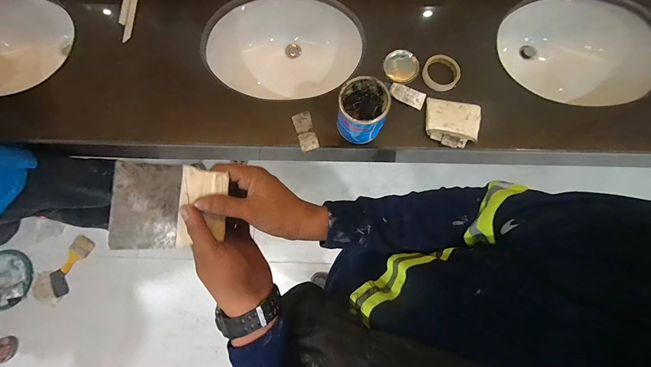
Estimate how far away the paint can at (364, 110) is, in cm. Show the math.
Edges: (363, 76), (363, 144)
Actual size ≈ 15.5 cm
Size in pixels = 144 - 76 = 68 px
Focal length ≈ 270 px
Depth = focal length * actual size / size in pixels = 270 * 15.5 / 68 = 61.5 cm
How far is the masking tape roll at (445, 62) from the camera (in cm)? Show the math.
Edges: (421, 72), (461, 72)
Actual size ≈ 10.1 cm
Size in pixels = 461 - 421 = 40 px
Depth = focal length * actual size / size in pixels = 270 * 10.1 / 40 = 68.2 cm
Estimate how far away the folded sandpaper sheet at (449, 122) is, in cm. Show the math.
Edges: (425, 122), (480, 122)
Actual size ≈ 13.4 cm
Size in pixels = 480 - 425 = 55 px
Depth = focal length * actual size / size in pixels = 270 * 13.4 / 55 = 65.8 cm
